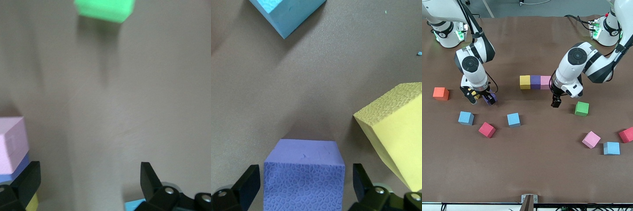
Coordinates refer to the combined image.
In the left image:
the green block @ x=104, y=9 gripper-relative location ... 1 centimetre right, 16 centimetres up and 3 centimetres forward
